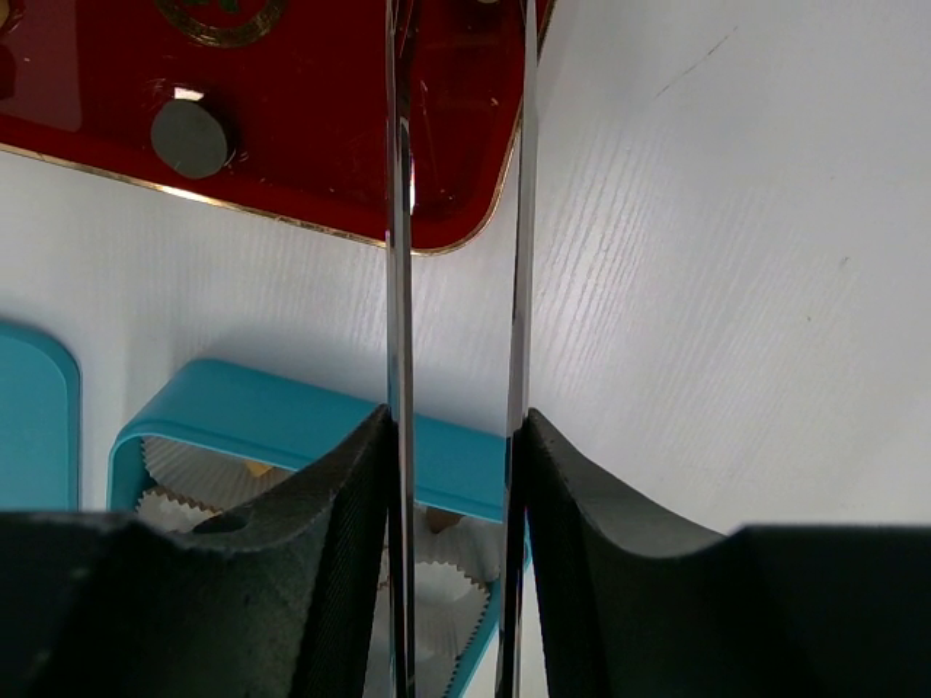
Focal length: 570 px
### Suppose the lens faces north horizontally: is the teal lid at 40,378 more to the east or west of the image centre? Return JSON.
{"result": "west"}

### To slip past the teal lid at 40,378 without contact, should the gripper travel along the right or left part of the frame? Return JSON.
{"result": "right"}

